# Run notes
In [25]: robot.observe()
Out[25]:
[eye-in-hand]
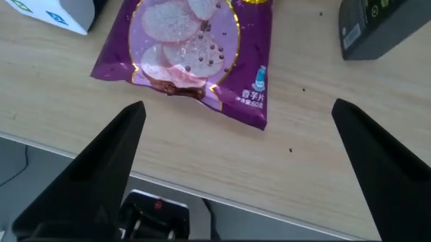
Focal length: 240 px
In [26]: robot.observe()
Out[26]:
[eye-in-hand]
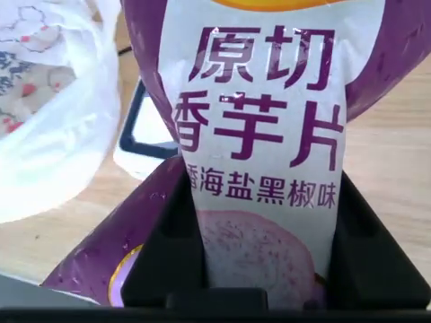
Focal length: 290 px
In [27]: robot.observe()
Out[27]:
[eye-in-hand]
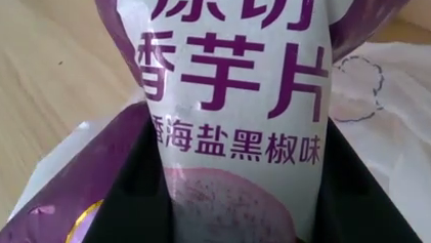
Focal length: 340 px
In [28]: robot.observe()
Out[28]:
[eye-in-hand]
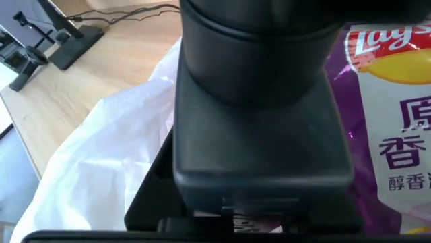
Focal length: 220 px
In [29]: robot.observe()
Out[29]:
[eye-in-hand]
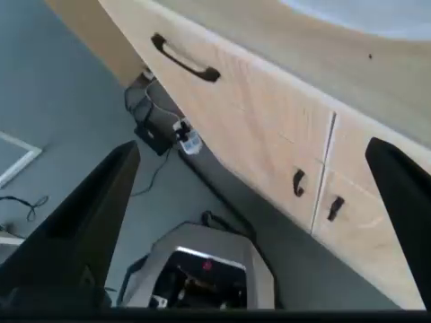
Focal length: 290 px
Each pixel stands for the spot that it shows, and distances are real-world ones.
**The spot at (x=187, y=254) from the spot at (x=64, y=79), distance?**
Just about 127.8 centimetres.

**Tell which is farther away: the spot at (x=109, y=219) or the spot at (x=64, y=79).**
The spot at (x=64, y=79) is further.

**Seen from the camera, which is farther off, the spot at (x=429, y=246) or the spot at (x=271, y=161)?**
The spot at (x=271, y=161) sits farther back.

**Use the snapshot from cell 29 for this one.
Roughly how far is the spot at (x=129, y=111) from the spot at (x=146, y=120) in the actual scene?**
About 13.5 centimetres apart.

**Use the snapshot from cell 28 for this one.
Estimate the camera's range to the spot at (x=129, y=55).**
That's 58.5 centimetres.

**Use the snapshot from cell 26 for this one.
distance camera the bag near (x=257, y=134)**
That's 7.1 centimetres.

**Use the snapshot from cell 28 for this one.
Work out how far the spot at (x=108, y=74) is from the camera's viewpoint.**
About 57.2 centimetres.

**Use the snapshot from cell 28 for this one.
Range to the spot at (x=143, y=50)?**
I'd estimate 56.2 centimetres.

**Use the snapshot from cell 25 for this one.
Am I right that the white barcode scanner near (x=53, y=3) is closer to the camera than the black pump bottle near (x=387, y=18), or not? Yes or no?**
No

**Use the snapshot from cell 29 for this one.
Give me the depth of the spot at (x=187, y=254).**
It's 96.2 centimetres away.

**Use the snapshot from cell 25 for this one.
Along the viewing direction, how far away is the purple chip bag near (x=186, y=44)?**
Maybe 19.4 centimetres.

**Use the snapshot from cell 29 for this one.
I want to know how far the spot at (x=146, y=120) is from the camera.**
The spot at (x=146, y=120) sits about 140.3 centimetres away.

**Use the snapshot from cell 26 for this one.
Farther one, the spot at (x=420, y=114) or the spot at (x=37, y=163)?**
I'd go with the spot at (x=37, y=163).

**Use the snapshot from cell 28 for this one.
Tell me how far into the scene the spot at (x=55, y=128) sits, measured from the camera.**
Its depth is about 51.2 centimetres.

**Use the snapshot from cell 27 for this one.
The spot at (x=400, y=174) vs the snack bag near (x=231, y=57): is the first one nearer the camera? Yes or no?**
No

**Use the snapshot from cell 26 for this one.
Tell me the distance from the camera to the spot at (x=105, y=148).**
About 35.9 centimetres.

